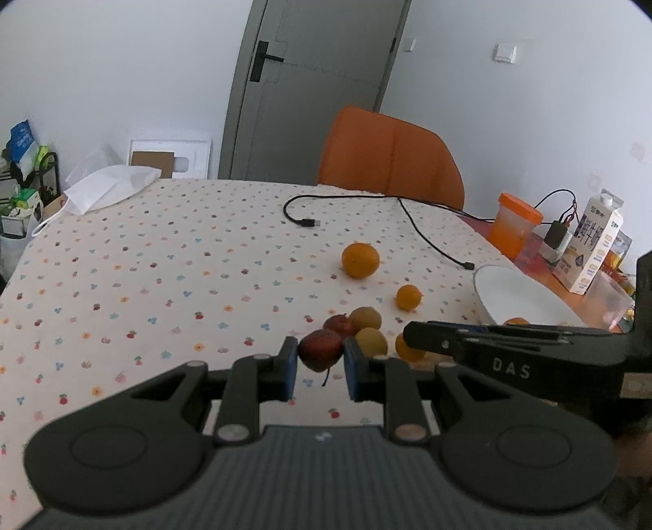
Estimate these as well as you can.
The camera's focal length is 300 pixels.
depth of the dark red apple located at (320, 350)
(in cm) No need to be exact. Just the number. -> 14
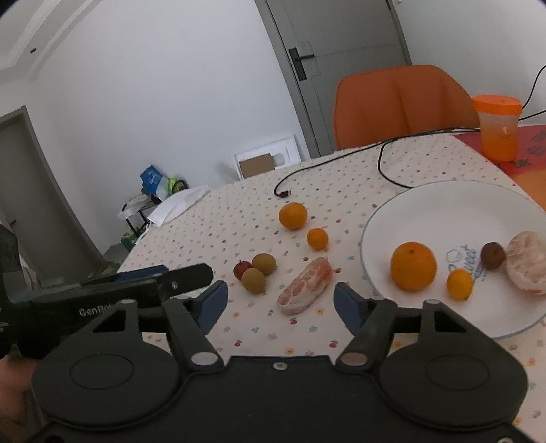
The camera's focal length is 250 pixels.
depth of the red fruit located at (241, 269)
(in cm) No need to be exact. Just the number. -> 29
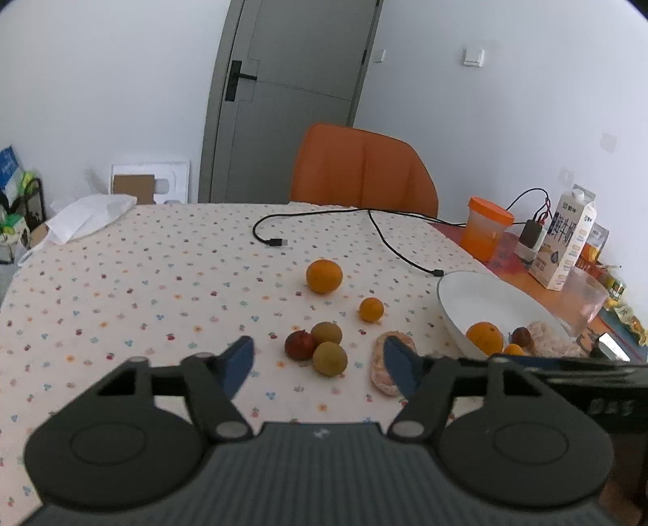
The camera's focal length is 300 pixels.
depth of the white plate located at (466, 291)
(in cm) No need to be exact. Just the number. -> 36
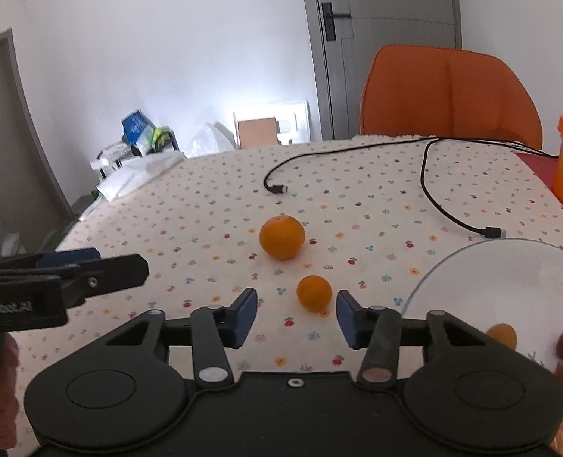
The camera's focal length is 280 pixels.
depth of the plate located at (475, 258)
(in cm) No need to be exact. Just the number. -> 16
